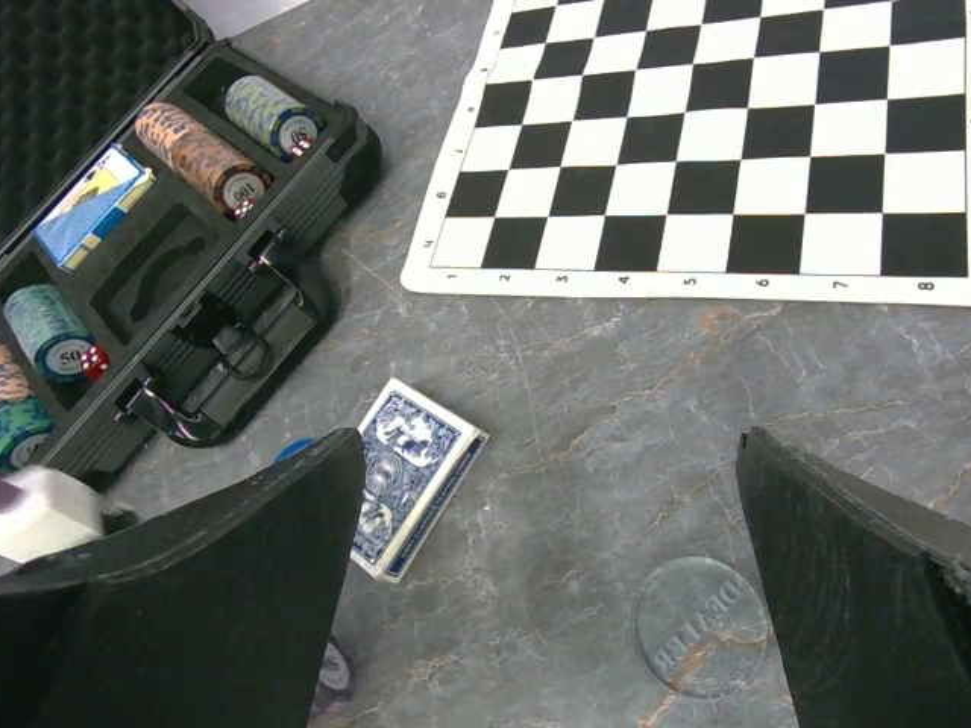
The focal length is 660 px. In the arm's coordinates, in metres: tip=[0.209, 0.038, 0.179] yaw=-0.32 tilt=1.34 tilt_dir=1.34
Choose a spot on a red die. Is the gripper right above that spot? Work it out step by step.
Red die: at (93, 357)
Where the gripper would land: (683, 553)
Error right in the image ≈ -0.362 m
Error up in the image ≈ 0.136 m
Image right, in the arm's axes = (cos(yaw), sin(yaw)) = (cos(-0.32), sin(-0.32)) = (0.949, -0.315)
Image up, in the arm's axes = (-sin(yaw), cos(yaw)) = (0.315, 0.949)
Move = error right × image right + error up × image up = -0.362 × (0.949, -0.315) + 0.136 × (0.315, 0.949) = (-0.301, 0.243) m
Target = tip + move = (0.209, 0.038) + (-0.301, 0.243) = (-0.092, 0.281) m
Distance to move = √((-0.301)² + 0.243²) = 0.387 m
Lined up (within 0.02 m)? 0.387 ≥ 0.02, so no
